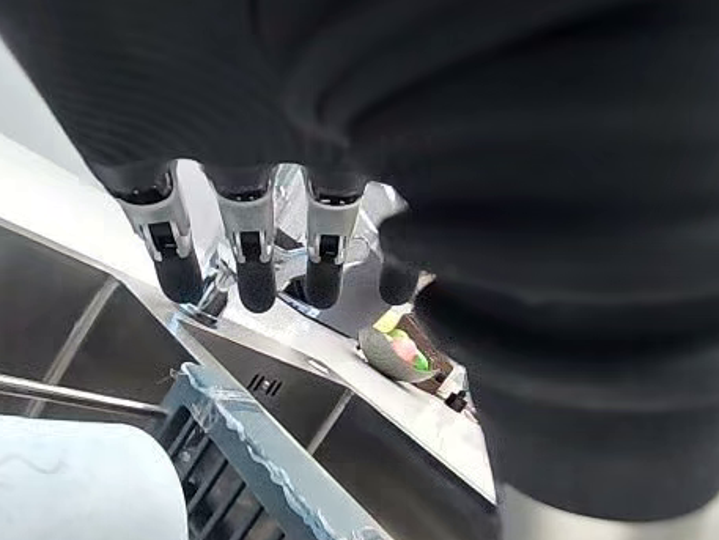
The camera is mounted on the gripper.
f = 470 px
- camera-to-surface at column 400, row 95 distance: 7 cm
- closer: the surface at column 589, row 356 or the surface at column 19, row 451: The surface at column 589, row 356
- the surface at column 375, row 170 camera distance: 8 cm
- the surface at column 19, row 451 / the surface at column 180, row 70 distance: 7 cm
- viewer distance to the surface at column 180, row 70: 8 cm
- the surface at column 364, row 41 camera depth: 7 cm
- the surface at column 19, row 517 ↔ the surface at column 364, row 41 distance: 9 cm
